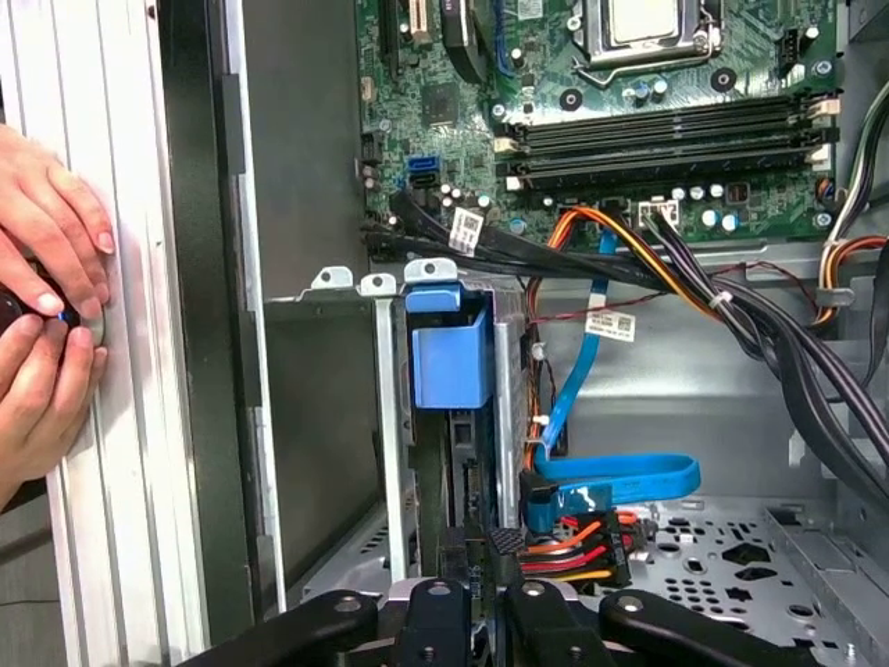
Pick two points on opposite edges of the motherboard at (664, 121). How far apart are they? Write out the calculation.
Real size ≈ 24.4 cm
Endpoints: (363, 121), (834, 121)
Size in the image = 834 - 363 = 471 px
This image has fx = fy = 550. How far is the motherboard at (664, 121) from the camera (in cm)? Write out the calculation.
Depth = focal length · real size / size in the image = 550 · 24.4 / 471 = 28.5 cm
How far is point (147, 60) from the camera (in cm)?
38.3
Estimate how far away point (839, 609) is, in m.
0.21
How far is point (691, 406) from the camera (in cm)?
31.0
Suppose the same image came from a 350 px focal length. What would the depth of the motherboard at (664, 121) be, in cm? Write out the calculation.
Depth = focal length · real size / size in the image = 350 · 24.4 / 471 = 18.1 cm
